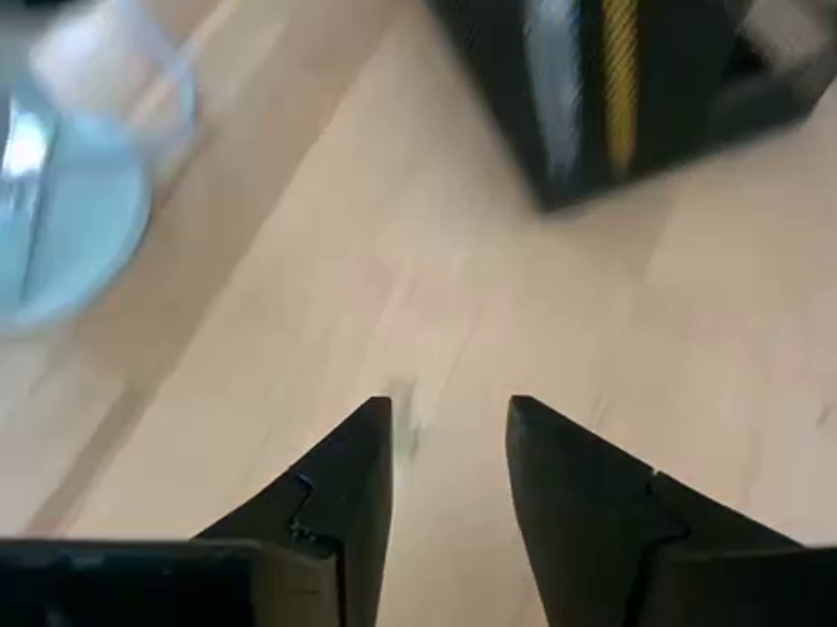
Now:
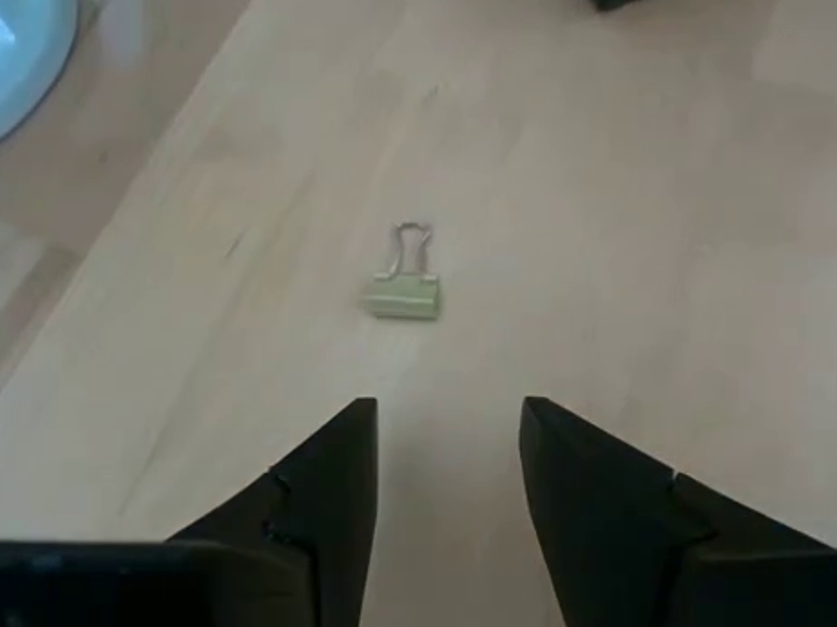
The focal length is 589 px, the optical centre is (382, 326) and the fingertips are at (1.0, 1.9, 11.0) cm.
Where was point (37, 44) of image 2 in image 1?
[124, 228]
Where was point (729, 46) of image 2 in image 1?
[636, 249]
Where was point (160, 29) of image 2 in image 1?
[215, 215]
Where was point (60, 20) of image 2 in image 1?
[140, 208]
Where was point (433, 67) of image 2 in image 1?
[421, 256]
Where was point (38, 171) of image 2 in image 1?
[123, 322]
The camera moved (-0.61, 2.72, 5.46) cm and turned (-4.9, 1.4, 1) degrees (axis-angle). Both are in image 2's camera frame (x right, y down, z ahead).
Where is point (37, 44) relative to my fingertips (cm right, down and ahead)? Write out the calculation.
Match in image 1: (124, 228)
Lens distortion: small
With the camera's turn undone = (124, 228) rotated by (4.9, -1.4, -1) degrees = (100, 179)
Shift in y = 179 − 44 = 135 px
Pixels from centre = 179 − 326 = -147 px
Depth = (focal length × move down − pixels from centre × move ahead) / shift = (589 × 2.72 − (-147) × 5.46) / 135 = (1602.08 − (-802.62)) / 135 = 2404.7 / 135 = 17.8 cm
Right of the camera ≈ -10.6 cm
Down from the camera ≈ -8.6 cm
Offset = (right, down, depth) − fingertips = (-10.6, -8.6, 17.8) − (1.0, 1.9, 11.0) = (-11.6, -10.5, 6.8) cm
If I closed now, would that point be between the fingertips? no
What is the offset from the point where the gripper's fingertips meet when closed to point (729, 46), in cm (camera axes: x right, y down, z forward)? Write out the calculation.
Match in image 1: (636, 249)
Lens distortion: small
With the camera's turn undone = (636, 249) rotated by (4.9, -1.4, -1) degrees = (621, 194)
Shift in y = 194 − 46 = 148 px
Pixels from centre = 194 − 326 = -132 px
Depth = (focal length × move down − pixels from centre × move ahead) / shift = (589 × 2.72 − (-132) × 5.46) / 148 = (1602.08 − (-720.72)) / 148 = 2322.8 / 148 = 15.7 cm
Right of the camera ≈ 9.4 cm
Down from the camera ≈ -7.6 cm
Offset = (right, down, depth) − fingertips = (9.4, -7.6, 15.7) − (1.0, 1.9, 11.0) = (8.4, -9.5, 4.7) cm
If I closed now, would that point be between the fingertips? no
